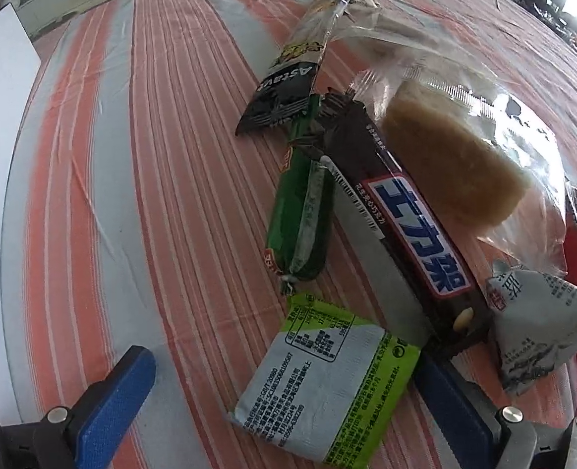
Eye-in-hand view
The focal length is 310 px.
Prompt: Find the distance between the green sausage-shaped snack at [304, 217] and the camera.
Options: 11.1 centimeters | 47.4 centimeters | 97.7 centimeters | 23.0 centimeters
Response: 11.1 centimeters

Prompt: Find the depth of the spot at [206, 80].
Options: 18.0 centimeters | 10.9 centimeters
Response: 18.0 centimeters

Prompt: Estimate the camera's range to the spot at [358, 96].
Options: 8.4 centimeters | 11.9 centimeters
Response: 11.9 centimeters

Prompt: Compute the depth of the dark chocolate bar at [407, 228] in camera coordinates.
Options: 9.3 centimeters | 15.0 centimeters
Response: 9.3 centimeters

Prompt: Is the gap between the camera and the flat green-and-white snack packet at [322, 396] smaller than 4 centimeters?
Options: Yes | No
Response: No

